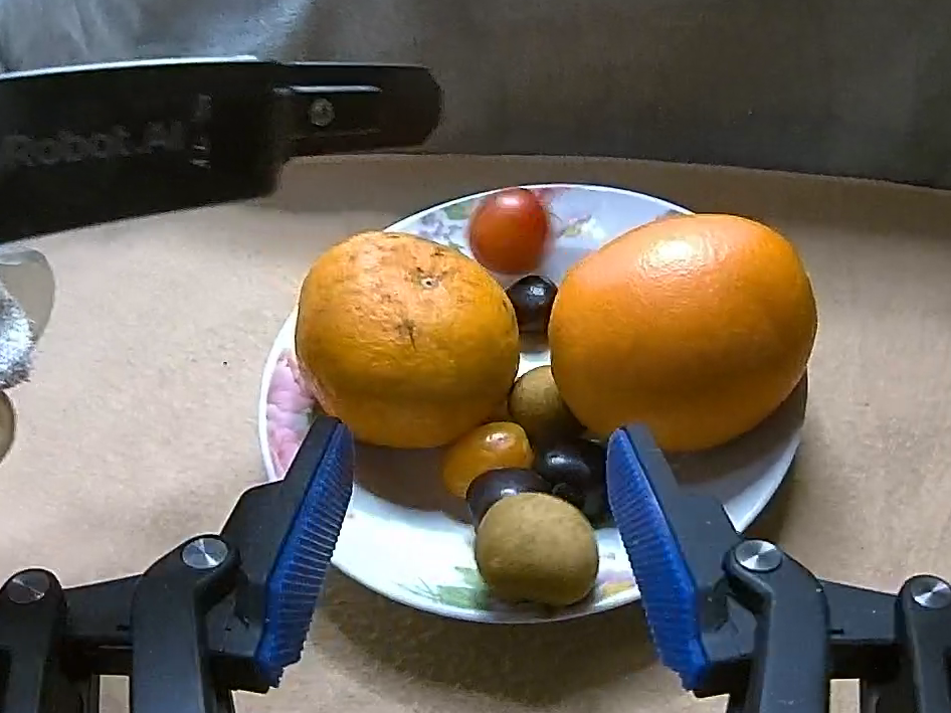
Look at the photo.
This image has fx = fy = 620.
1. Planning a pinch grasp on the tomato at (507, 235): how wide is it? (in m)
Somewhere near 0.032 m.
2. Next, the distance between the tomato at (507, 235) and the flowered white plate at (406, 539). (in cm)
Approximately 12.3 cm.
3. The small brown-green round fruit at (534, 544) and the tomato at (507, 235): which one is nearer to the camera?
It's the small brown-green round fruit.
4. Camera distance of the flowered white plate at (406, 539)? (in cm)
16.5 cm or so.
